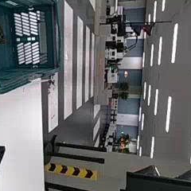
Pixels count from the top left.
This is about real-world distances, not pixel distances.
Prompt: Tell me how far it is between the spot at x=108, y=157 and the spot at x=141, y=162.
Response: About 0.53m.

Prompt: Does the spot at x=133, y=15 appear closer to the camera than the spot at x=108, y=157 in this picture?
Response: No

Prompt: Depth reading at the spot at x=7, y=119?
Response: The depth is 0.51m.

Prompt: Give the depth of the spot at x=181, y=148 relative to the camera.
Response: 4.89m from the camera.

Prompt: How far back from the lens is the spot at x=141, y=162?
Response: The depth is 2.96m.

